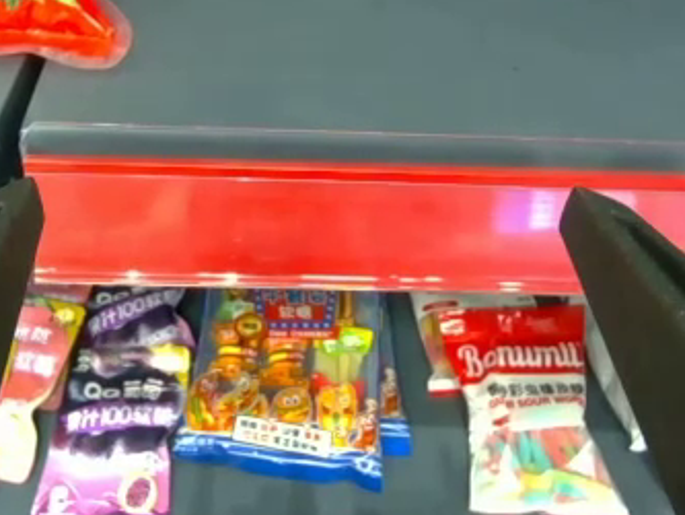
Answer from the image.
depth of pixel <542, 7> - 10.2 in
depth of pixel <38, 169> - 7.4 in
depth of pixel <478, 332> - 23.0 in
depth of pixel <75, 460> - 19.8 in
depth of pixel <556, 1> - 10.3 in
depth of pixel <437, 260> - 8.4 in
